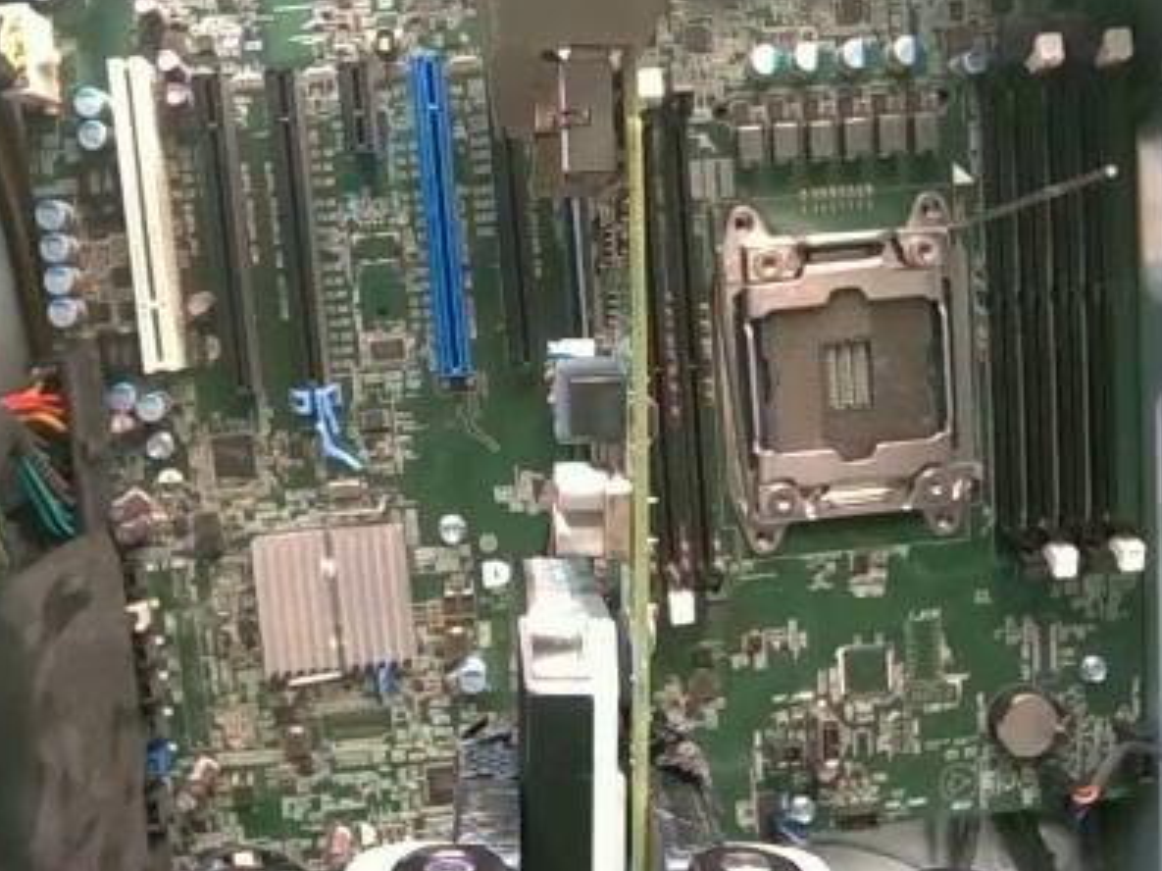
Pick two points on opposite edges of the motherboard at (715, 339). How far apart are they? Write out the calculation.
True span ≈ 30.3 cm
Edge pixels: (114, 439), (1132, 270)
Span in the image = √((1132 - 114)² + (439 - 270)²) = 1032 px
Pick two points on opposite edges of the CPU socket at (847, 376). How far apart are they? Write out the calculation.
True span ≈ 8.3 cm
Edge pixels: (839, 233), (856, 515)
Span in the image = √((856 - 839)² + (515 - 233)²) = 283 px
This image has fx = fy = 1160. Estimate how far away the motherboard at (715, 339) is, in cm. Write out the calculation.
Depth = focal length · true span / span in the image = 1160 · 30.3 / 1032 = 34.1 cm
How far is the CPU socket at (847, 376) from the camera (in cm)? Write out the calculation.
Depth = focal length · true span / span in the image = 1160 · 8.3 / 283 = 34.0 cm
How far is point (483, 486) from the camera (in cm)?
34.3
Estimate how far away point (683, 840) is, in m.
0.123
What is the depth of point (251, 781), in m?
0.348
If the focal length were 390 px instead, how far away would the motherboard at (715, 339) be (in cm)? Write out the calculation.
Depth = focal length · true span / span in the image = 390 · 30.3 / 1032 = 11.5 cm
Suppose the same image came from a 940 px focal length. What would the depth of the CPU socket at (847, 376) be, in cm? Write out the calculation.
Depth = focal length · true span / span in the image = 940 · 8.3 / 283 = 27.6 cm
